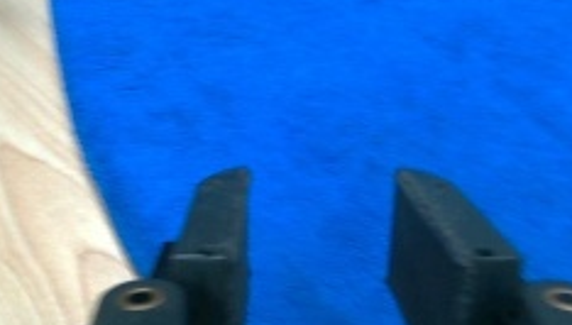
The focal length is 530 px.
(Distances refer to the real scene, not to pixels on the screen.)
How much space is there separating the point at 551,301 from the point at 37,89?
0.191 metres

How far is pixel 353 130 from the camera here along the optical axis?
0.186 metres

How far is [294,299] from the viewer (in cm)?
14.9

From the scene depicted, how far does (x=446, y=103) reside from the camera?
193 millimetres

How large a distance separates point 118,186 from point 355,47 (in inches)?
4.14

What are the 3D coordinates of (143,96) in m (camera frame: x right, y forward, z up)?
(-0.053, 0.196, 0.024)

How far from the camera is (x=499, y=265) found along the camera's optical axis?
72mm

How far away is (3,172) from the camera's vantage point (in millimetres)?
177

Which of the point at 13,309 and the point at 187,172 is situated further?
the point at 187,172

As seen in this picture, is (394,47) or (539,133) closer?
(539,133)

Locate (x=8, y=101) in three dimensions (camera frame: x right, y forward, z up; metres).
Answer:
(-0.104, 0.197, 0.023)

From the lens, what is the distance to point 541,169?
0.177 meters

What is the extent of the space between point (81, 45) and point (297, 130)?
0.097 meters

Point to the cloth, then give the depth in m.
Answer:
(441, 45), 0.213 m

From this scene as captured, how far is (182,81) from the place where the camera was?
0.200 m

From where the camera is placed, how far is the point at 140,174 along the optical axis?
175mm

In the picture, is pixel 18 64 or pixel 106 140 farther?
pixel 18 64

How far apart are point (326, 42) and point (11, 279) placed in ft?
0.460
